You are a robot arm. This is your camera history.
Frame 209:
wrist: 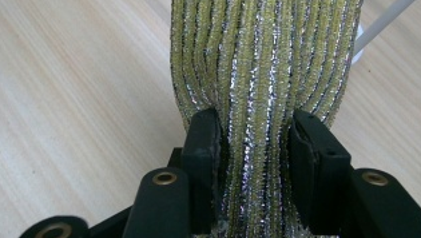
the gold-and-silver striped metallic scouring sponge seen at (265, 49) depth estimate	9 cm
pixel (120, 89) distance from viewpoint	20 cm
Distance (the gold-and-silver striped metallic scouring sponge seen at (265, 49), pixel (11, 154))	17 cm
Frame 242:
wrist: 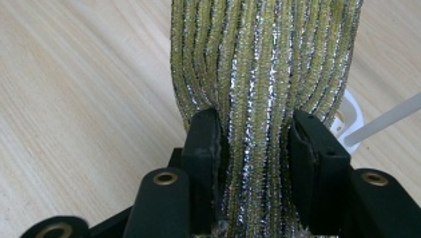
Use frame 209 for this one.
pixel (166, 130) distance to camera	19 cm
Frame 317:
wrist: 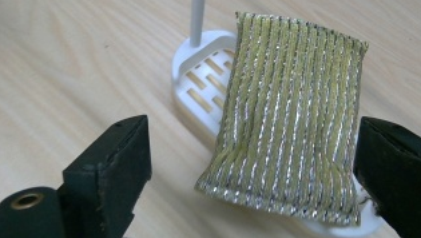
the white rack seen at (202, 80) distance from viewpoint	20 cm
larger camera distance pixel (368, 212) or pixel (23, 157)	pixel (23, 157)
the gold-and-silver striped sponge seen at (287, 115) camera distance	17 cm
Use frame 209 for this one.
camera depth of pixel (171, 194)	7 cm
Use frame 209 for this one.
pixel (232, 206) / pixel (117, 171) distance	11 cm
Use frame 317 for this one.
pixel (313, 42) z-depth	18 cm
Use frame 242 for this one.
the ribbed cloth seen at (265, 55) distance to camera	9 cm
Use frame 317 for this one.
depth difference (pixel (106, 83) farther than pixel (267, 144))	5 cm
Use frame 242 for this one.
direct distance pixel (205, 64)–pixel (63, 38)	16 cm
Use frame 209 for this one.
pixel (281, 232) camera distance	9 cm
